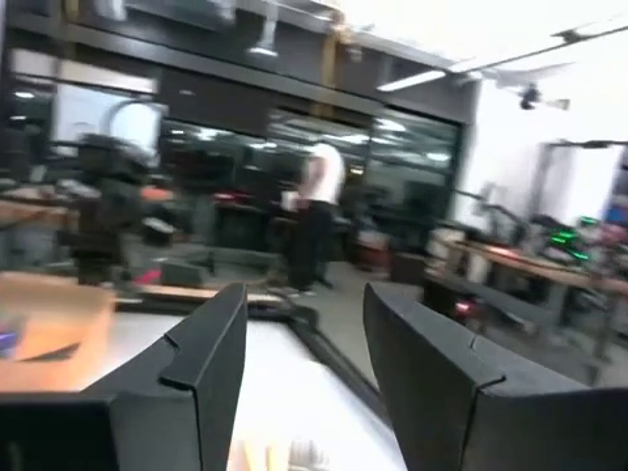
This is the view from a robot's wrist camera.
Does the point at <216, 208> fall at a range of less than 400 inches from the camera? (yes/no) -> Yes.
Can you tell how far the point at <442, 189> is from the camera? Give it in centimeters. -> It's about 543.5 centimeters away.
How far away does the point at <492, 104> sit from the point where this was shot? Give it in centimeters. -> Estimated at 503.7 centimeters.
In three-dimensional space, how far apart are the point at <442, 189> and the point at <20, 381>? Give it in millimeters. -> ~5430 millimeters
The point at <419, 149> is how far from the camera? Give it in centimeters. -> Depth: 526.8 centimeters.
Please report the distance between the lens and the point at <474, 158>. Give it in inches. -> Close to 204.8 inches.
